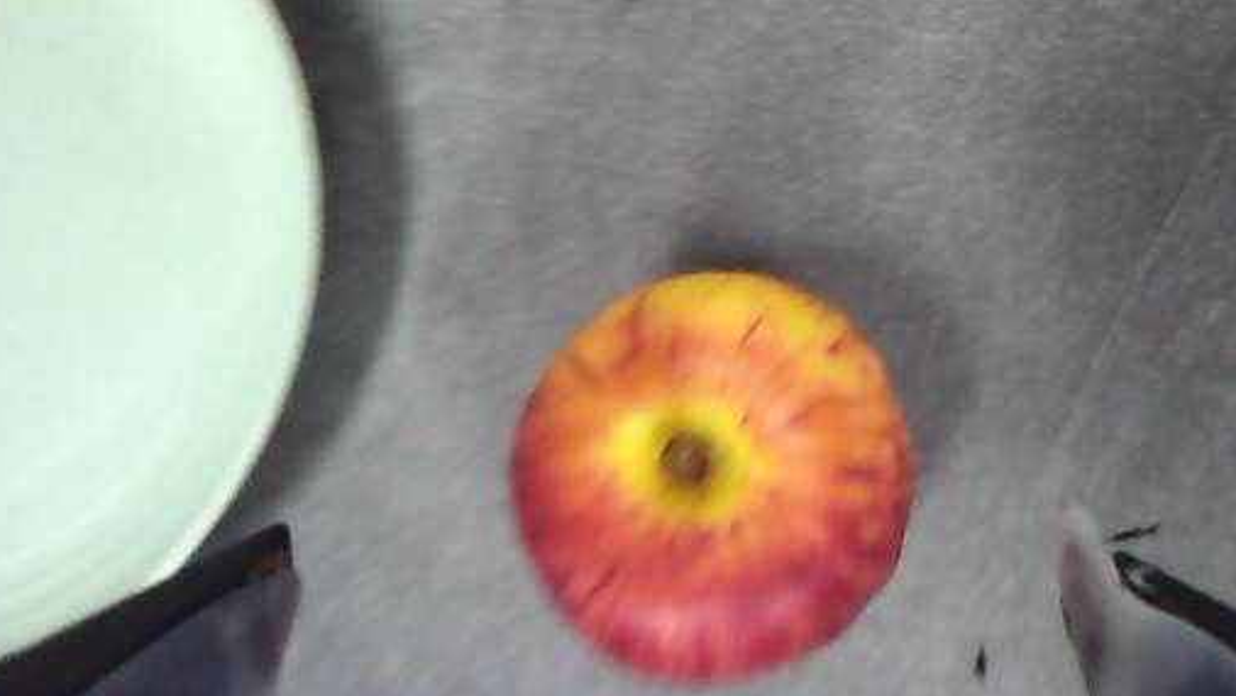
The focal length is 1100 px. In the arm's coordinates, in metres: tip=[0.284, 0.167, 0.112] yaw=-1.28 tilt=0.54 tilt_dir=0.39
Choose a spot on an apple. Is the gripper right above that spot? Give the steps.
Apple: pixel (712, 472)
Where the gripper would land: (701, 551)
Offset right in the image ≈ 0.002 m
Offset up in the image ≈ 0.012 m
Image right, in the arm's axes = (cos(yaw), sin(yaw)) = (cos(-1.28), sin(-1.28)) = (0.287, -0.958)
Image up, in the arm's axes = (-sin(yaw), cos(yaw)) = (0.958, 0.287)
Move = offset right × image right + offset up × image up = 0.002 × (0.287, -0.958) + 0.012 × (0.958, 0.287) = (0.012, 0.002) m
New position = tip + move = (0.284, 0.167) + (0.012, 0.002) = (0.296, 0.169) m
Distance to move = √(0.012² + 0.002²) = 0.012 m
Lined up (within 0.02 m)? 0.012 < 0.02, so yes
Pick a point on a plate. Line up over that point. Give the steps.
Plate: pixel (111, 159)
Where the gripper would land: (701, 551)
Offset right in the image ≈ -0.135 m
Offset up in the image ≈ 0.083 m
Image right, in the arm's axes = (cos(yaw), sin(yaw)) = (cos(-1.28), sin(-1.28)) = (0.287, -0.958)
Image up, in the arm's axes = (-sin(yaw), cos(yaw)) = (0.958, 0.287)
Move = offset right × image right + offset up × image up = -0.135 × (0.287, -0.958) + 0.083 × (0.958, 0.287) = (0.041, 0.153) m
New position = tip + move = (0.284, 0.167) + (0.041, 0.153) = (0.325, 0.320) m
Distance to move = √(0.041² + 0.153²) = 0.158 m
Lined up before the move (within 0.02 m)? 0.158 ≥ 0.02, so no
